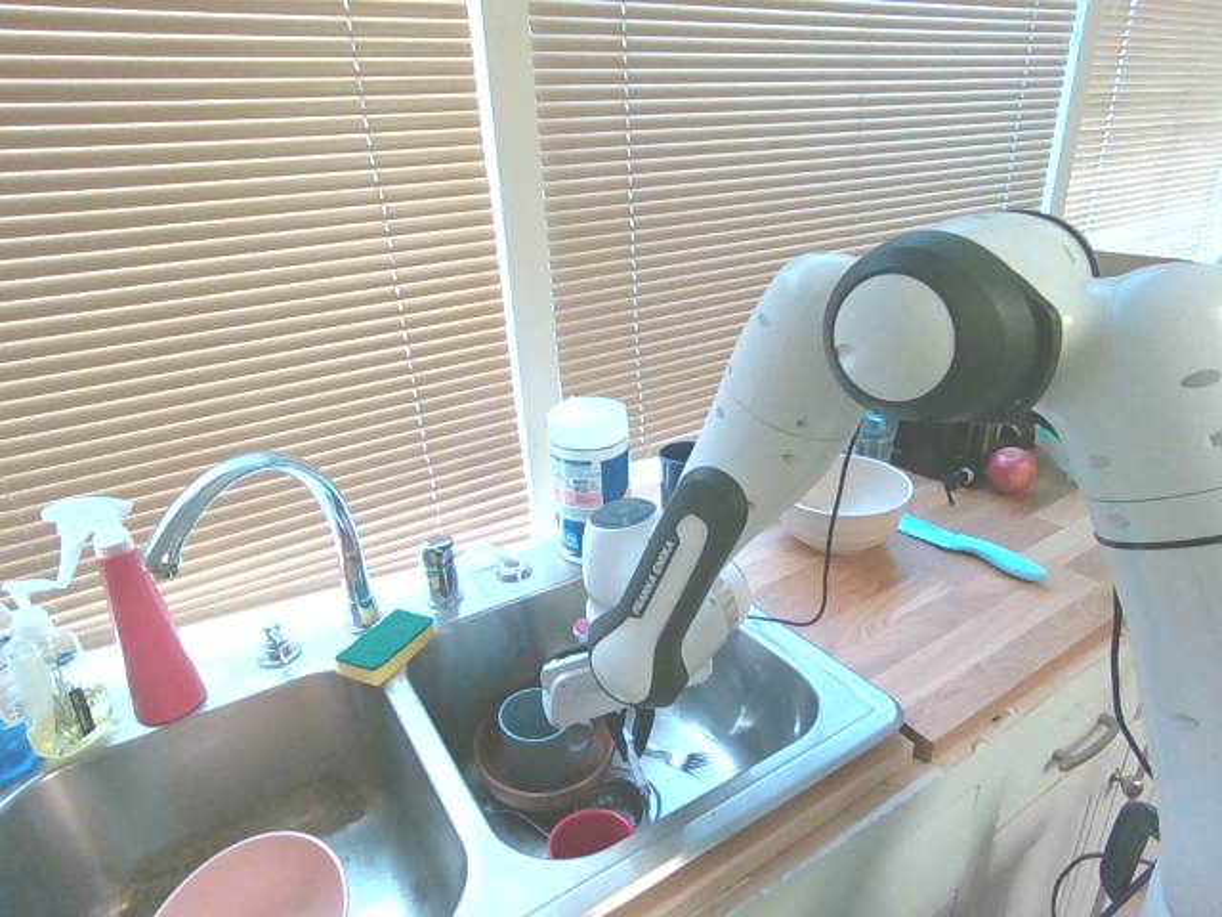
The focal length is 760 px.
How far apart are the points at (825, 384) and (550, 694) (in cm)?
46.8
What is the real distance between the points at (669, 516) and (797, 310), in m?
0.19
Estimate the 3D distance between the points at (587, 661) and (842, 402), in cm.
43.3
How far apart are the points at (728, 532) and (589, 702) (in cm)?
35.6
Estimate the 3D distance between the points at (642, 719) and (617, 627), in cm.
28.5
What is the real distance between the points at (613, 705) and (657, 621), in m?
0.27
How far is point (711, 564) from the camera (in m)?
0.58
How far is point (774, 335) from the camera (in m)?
0.53
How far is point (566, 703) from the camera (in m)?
0.82
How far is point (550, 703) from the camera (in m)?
0.81
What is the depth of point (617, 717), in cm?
86.9
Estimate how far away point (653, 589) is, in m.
0.62
